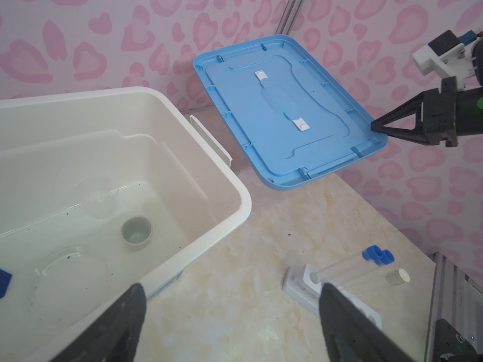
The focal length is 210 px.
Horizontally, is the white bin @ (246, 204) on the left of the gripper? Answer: nope
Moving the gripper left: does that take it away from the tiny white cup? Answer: nope
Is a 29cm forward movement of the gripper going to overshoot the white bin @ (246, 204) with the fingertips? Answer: yep
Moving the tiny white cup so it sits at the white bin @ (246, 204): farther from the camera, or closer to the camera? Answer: closer
